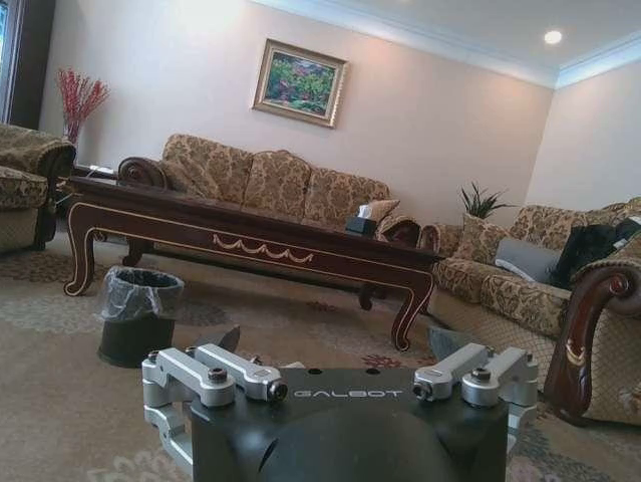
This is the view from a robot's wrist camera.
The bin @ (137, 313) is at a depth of 1.16m.
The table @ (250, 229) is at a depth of 1.73m.
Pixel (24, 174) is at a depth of 1.88m.
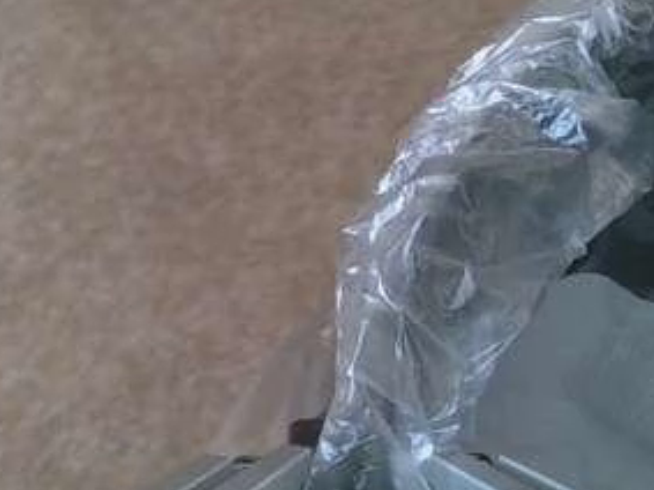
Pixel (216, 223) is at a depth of 0.46m.
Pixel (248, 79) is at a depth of 0.49m.
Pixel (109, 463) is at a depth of 0.42m.
